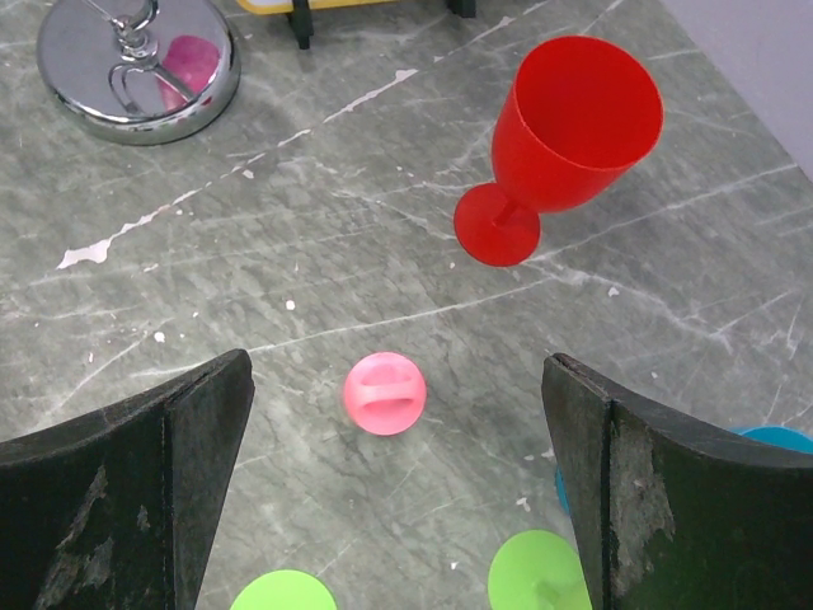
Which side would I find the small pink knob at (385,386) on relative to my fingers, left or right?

left

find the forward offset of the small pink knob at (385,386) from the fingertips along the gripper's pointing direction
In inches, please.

~1.6 inches

